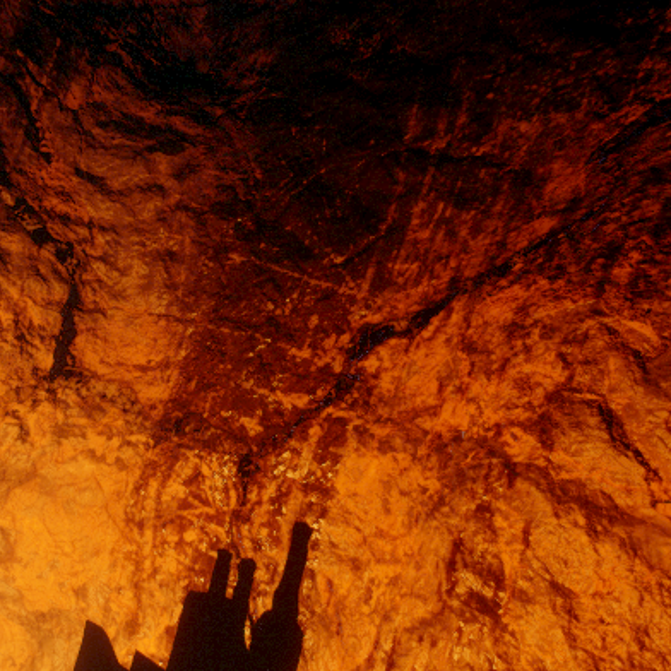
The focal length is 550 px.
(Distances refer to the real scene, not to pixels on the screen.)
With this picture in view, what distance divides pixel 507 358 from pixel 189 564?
142 centimetres

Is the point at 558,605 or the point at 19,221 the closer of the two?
the point at 558,605

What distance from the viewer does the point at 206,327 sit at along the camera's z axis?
2.36 meters

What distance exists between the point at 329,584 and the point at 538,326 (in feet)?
3.41

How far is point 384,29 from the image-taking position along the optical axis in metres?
2.41

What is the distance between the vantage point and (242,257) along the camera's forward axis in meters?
2.43

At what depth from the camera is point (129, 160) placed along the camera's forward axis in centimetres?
255

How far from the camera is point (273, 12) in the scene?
111 inches

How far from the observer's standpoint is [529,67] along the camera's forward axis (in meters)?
2.00

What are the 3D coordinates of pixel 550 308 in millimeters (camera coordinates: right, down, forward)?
(526, -60, 1483)

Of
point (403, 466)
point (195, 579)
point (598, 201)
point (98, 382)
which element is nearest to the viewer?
point (598, 201)

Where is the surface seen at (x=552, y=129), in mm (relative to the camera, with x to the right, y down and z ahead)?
(652, -631, 1868)

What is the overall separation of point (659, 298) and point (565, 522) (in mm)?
524

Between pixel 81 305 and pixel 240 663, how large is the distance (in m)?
1.65

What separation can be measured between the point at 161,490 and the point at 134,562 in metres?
0.34

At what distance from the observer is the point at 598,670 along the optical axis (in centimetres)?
109

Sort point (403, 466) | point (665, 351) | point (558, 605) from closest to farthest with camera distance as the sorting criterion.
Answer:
point (558, 605) → point (665, 351) → point (403, 466)

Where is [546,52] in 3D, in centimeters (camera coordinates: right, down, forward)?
(67, -92, 198)

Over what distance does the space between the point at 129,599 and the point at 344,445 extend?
118 cm

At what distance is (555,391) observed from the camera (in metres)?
1.36

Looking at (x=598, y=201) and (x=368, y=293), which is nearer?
(x=598, y=201)

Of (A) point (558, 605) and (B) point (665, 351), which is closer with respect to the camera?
(A) point (558, 605)

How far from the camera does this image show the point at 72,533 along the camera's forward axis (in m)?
2.27
